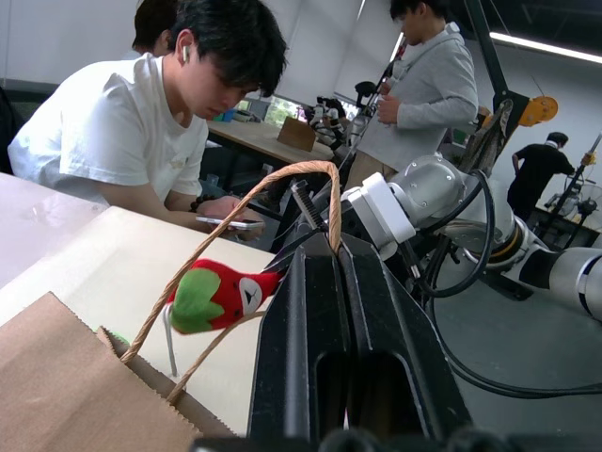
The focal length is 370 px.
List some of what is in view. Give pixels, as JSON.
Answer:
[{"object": "twine handle", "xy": [235, 212]}]

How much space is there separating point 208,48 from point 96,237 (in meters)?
0.401

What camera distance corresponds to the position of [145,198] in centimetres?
74.3

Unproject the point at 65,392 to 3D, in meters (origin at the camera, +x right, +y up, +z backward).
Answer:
(-0.073, -0.051, -0.113)

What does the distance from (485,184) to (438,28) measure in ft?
4.654

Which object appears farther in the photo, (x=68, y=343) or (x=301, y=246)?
(x=68, y=343)

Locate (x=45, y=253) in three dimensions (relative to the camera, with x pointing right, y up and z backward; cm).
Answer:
(-30.4, -3.0, -43.6)

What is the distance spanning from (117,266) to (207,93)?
0.425 m

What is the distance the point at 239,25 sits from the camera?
26.03 inches

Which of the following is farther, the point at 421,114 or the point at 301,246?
the point at 421,114

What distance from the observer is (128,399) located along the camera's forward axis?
11.4 centimetres

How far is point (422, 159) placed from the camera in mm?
341

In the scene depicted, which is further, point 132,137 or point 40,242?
point 132,137

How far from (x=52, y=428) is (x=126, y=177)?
0.681 m

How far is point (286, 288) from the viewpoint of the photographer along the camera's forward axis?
0.073m

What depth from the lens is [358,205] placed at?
300mm

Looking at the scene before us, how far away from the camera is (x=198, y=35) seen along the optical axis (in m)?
0.679

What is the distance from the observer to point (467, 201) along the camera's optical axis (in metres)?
0.322
